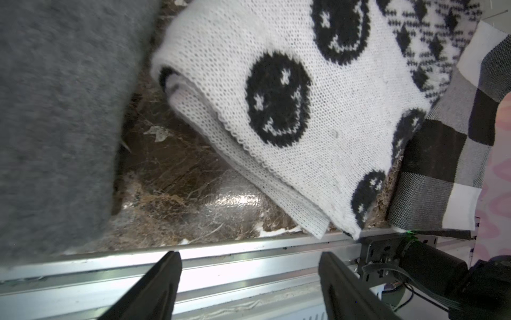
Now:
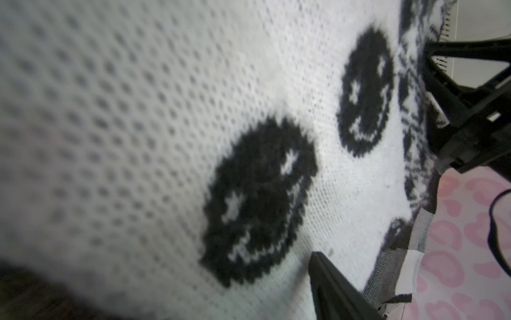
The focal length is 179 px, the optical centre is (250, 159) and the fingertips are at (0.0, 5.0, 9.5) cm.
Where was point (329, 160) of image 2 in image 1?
[318, 72]
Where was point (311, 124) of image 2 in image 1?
[295, 51]
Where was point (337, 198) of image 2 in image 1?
[334, 98]
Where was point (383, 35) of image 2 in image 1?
out of view
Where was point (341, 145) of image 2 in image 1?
[325, 59]
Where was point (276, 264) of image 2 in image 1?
[295, 141]
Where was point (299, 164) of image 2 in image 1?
[294, 77]
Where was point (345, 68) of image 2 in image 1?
[311, 7]
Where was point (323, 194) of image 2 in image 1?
[321, 97]
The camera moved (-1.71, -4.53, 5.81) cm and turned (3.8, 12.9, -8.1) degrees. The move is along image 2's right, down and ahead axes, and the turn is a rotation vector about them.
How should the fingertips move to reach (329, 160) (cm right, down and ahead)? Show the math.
Same point in image 1: (318, 72)
Lens distortion: small, but non-square pixels can throw off triangulation
Estimated depth ~ 9.3 cm
Right of the camera = (x - centre x) * depth / focal length = (329 - 250) * 9.3 / 179 = 4.1 cm
Down from the camera = (y - centre y) * depth / focal length = (160 - 159) * 9.3 / 179 = 0.1 cm
From the fingertips = (right, down, depth) - fingertips = (4.1, 0.1, 9.3) - (0.0, 5.0, 9.5) = (4.1, -4.9, -0.2) cm
Between the fingers? no
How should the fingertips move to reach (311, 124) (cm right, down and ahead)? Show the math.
Same point in image 1: (295, 51)
Lens distortion: small, but non-square pixels can throw off triangulation
Estimated depth ~ 7.8 cm
Right of the camera = (x - centre x) * depth / focal length = (311 - 250) * 7.8 / 179 = 2.7 cm
Down from the camera = (y - centre y) * depth / focal length = (124 - 159) * 7.8 / 179 = -1.5 cm
From the fingertips = (right, down, depth) - fingertips = (2.7, -1.5, 7.8) - (0.0, 5.0, 9.5) = (2.7, -6.5, -1.7) cm
Between the fingers? no
